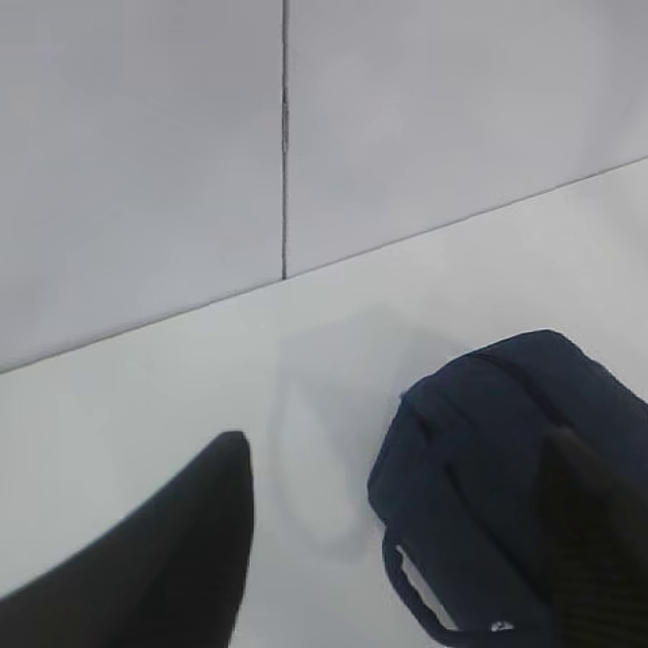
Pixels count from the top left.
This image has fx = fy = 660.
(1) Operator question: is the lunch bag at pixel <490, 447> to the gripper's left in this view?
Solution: No
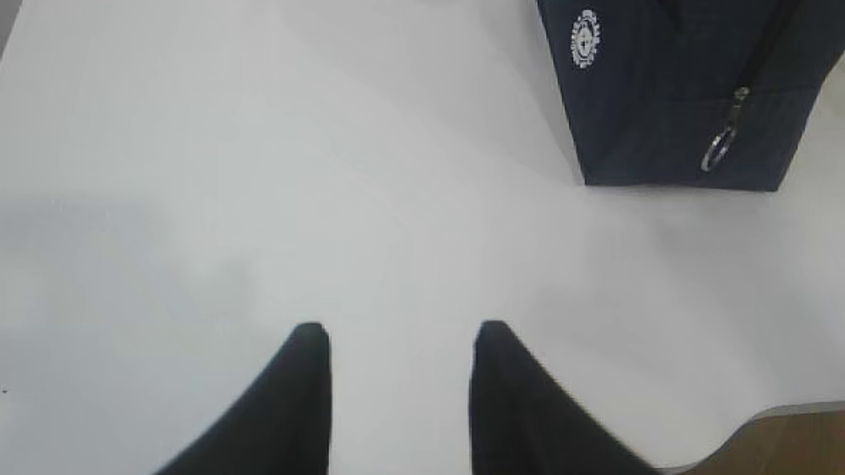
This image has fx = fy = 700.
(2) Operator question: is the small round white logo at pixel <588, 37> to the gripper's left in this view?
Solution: No
